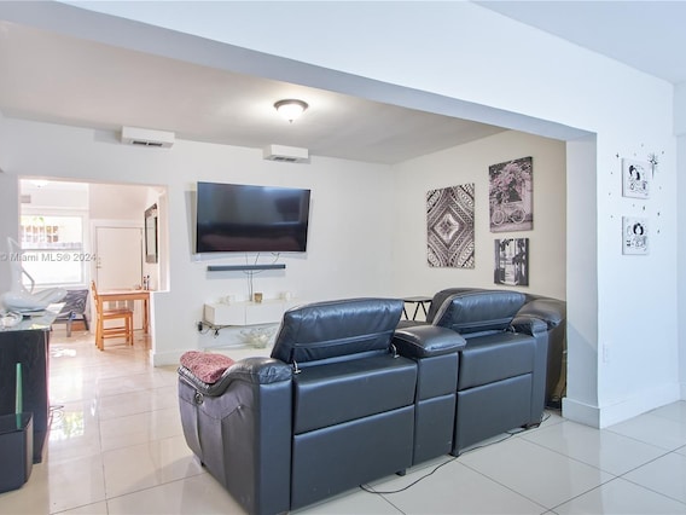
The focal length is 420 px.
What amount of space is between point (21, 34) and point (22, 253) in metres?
1.95

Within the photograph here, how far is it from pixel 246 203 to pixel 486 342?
3494 mm

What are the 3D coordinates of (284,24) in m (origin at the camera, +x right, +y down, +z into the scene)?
(-0.25, -1.00, 1.81)

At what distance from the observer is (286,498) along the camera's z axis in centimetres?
196

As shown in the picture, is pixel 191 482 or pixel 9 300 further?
pixel 9 300

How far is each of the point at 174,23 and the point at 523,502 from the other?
2.70 metres

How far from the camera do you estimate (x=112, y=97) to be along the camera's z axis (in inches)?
139

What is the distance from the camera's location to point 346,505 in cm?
213

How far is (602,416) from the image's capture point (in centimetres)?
317

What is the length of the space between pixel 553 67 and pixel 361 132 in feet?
7.39

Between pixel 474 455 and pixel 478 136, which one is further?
pixel 478 136

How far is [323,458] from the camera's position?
2.03 m

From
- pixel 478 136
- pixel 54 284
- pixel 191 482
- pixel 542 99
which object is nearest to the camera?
pixel 191 482

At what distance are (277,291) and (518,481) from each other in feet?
12.7

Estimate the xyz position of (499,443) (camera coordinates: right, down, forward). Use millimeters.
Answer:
(1041, 1238, 2868)

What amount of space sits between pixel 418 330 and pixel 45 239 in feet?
25.0

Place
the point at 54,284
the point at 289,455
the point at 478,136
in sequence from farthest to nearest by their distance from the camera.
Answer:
the point at 54,284
the point at 478,136
the point at 289,455

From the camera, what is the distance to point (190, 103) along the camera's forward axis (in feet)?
12.2

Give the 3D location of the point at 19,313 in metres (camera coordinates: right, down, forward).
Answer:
(-2.32, 0.40, 2.95)

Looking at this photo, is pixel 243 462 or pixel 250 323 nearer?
pixel 243 462

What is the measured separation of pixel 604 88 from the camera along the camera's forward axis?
3163mm

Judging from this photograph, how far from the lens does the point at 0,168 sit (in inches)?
154

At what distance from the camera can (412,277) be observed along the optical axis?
20.3 ft
